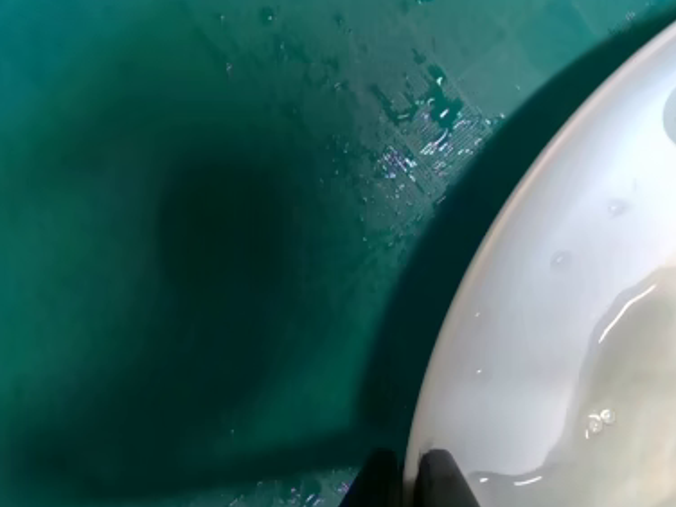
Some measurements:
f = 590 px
1. distance camera pixel (335,191)
(in mm)
98 mm, roughly.
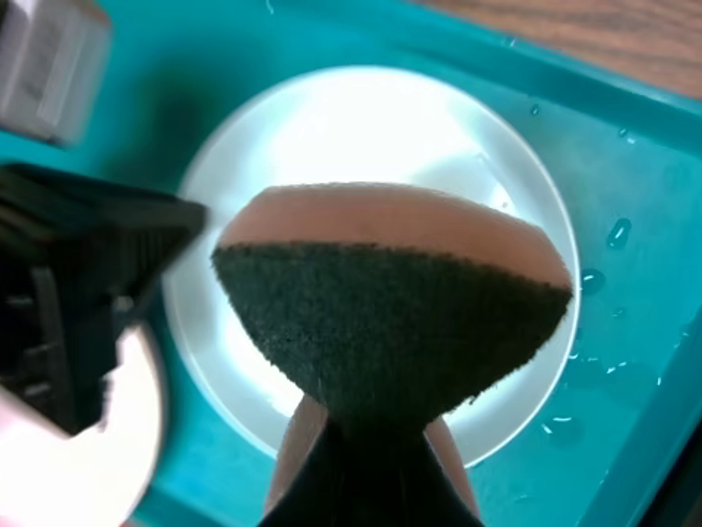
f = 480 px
2. distance camera pixel (533,445)
(in mm)
220 mm, roughly.
